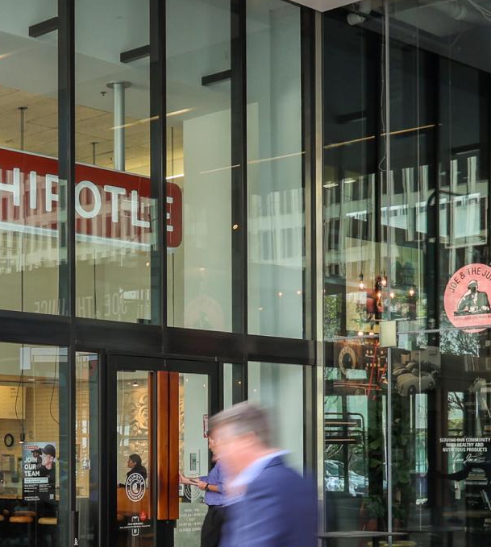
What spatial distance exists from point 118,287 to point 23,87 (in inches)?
83.4

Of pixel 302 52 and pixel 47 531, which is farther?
pixel 302 52

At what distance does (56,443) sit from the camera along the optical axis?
38.8 feet

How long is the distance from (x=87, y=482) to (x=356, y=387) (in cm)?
368

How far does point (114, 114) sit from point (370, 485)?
194 inches

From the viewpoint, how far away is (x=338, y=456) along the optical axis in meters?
14.3

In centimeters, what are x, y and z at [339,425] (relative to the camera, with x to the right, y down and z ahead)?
(106, 173, 1435)

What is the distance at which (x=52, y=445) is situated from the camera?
11.8 meters

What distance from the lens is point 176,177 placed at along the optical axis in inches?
527

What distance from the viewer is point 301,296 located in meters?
14.5

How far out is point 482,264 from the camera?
13.3 meters

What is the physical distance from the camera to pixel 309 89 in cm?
1496

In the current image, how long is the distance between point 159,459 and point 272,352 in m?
2.06

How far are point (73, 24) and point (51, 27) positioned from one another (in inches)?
10.1

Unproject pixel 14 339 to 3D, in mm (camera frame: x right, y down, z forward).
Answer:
(-2102, 604, 11565)

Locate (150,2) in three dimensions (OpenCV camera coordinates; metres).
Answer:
(-0.99, -2.80, 13.38)

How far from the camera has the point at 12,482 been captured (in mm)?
11483

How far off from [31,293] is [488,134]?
5088mm

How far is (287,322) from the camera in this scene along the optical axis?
564 inches

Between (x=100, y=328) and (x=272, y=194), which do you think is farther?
(x=272, y=194)
